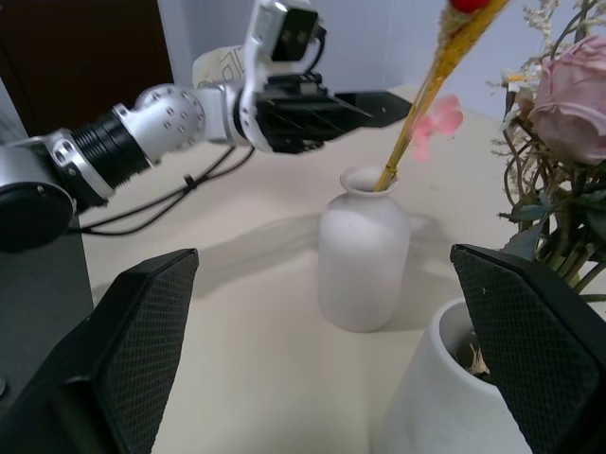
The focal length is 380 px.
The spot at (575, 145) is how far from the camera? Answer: It's 0.127 m away.
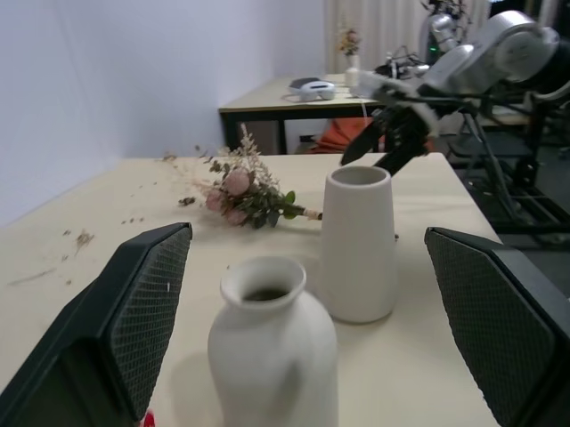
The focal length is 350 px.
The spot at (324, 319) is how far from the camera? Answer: It's 0.209 m away.
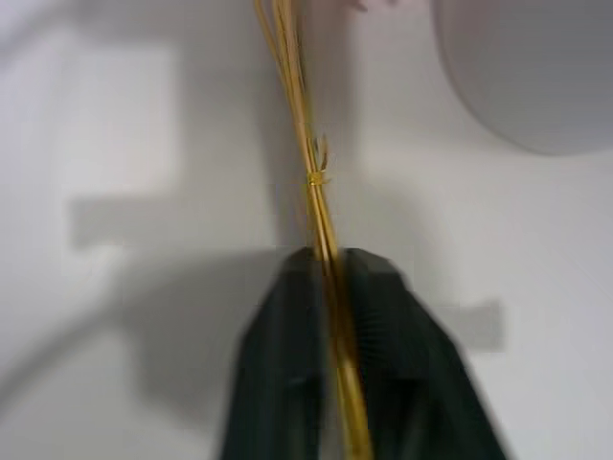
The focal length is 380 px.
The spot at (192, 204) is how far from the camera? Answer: It's 0.117 m away.
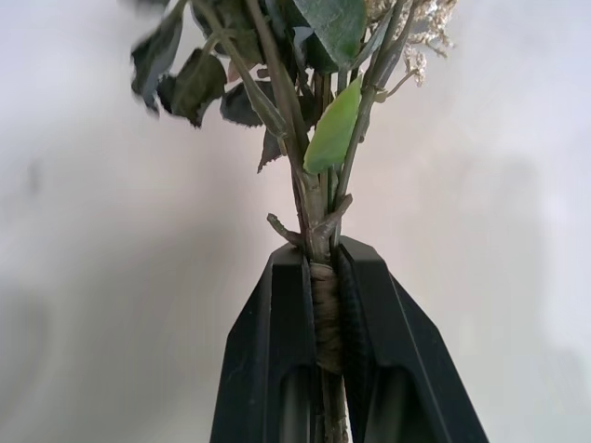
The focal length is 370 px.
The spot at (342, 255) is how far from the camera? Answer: It's 0.081 m away.
